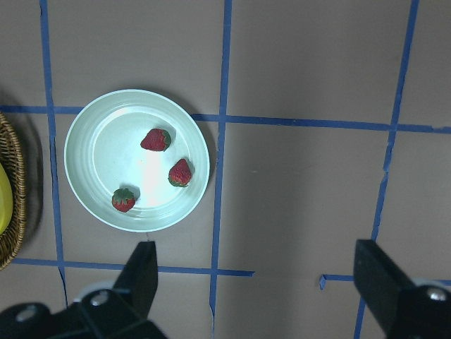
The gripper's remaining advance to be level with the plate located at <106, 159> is 30.4 cm.
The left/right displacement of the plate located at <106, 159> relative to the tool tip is 19.4 cm left.
